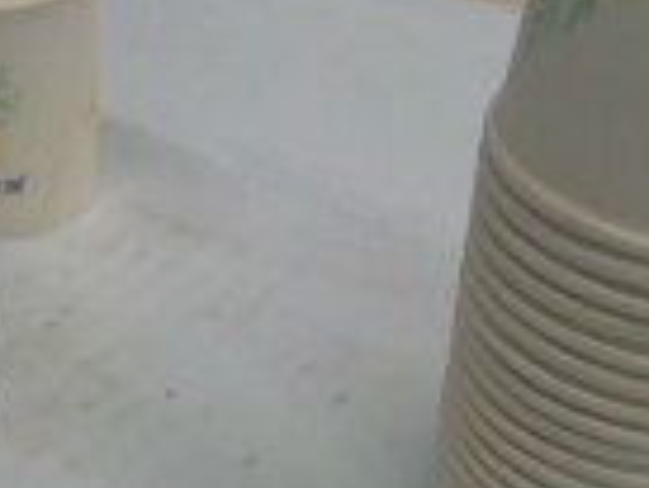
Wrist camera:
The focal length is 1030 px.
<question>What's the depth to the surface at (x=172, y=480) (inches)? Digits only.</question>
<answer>9.6</answer>
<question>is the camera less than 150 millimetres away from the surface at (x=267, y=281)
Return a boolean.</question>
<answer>False</answer>
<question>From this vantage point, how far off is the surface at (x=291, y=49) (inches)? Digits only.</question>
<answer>17.9</answer>
